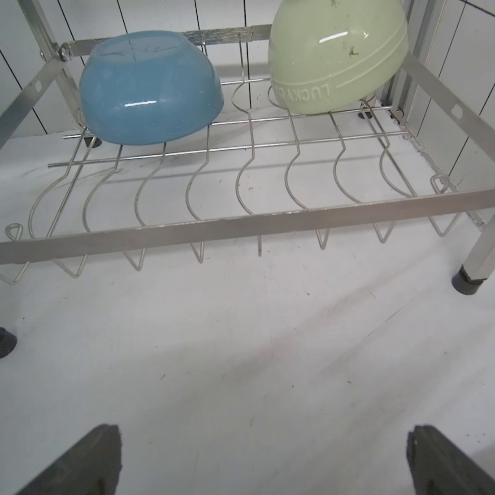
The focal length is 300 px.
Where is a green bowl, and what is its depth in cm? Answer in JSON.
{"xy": [338, 43], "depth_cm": 21.2}
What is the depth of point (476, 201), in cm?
14.9
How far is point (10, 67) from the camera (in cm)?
33.2
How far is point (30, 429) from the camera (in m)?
0.16
